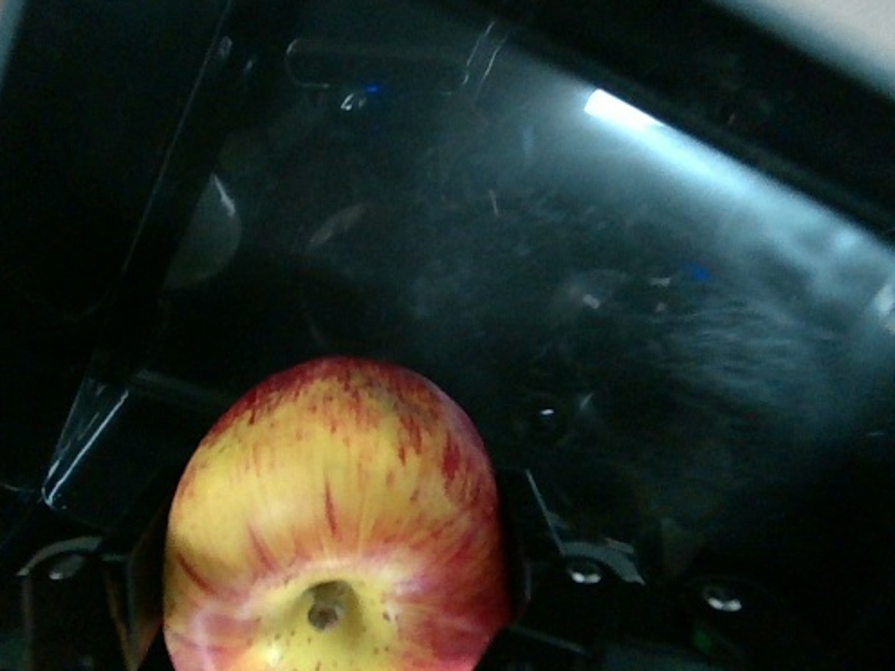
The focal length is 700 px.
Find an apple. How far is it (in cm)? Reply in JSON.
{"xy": [334, 531], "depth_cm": 12.0}
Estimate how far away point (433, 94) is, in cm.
21.3
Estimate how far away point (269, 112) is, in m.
0.21
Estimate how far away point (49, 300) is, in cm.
18.2
